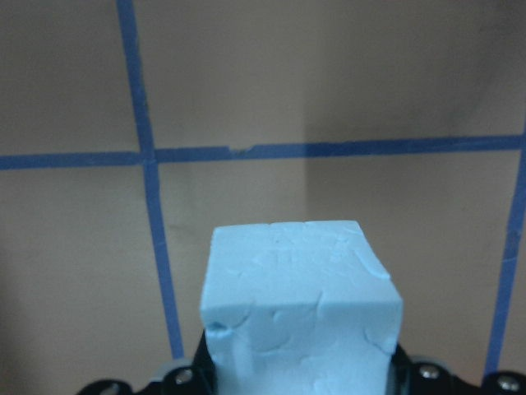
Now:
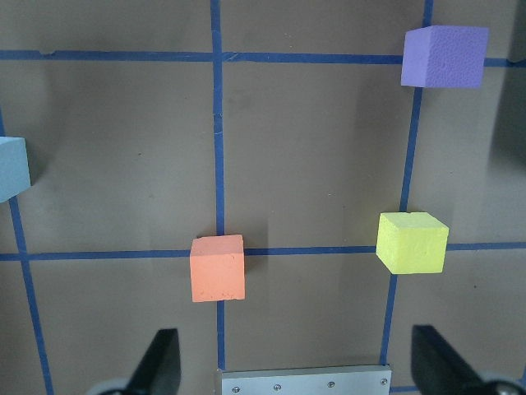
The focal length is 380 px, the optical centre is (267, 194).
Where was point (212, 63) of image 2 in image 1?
[519, 153]
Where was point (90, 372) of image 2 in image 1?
out of view
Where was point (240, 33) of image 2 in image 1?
out of view
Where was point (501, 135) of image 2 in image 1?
out of view
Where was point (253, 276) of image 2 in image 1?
out of view
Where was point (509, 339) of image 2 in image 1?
out of view
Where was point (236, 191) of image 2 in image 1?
[521, 345]
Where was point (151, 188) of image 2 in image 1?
hidden
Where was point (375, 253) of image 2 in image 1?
out of view
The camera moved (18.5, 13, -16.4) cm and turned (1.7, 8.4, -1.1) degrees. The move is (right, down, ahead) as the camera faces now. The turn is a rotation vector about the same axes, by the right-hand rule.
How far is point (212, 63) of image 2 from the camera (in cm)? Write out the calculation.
Same point in image 1: (519, 153)
Lens distortion: small
With the camera's turn undone = (519, 153) rotated by (-1.7, -8.4, 1.1) degrees = (445, 171)
Disparity in x = 445 - 212 = 233 px
Pixels from centre = 445 - 267 = 178 px
Depth = (focal length * move right - pixels from centre * move ahead) / disparity = (380 * 18.5 - 178 * (-16.4)) / 233 = (7030 - (-2919.2)) / 233 = 9949.2 / 233 = 42.7 cm
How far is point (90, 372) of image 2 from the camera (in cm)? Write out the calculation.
Same point in image 1: out of view, so can't triangulate
Estimated depth ≈ 53.4 cm
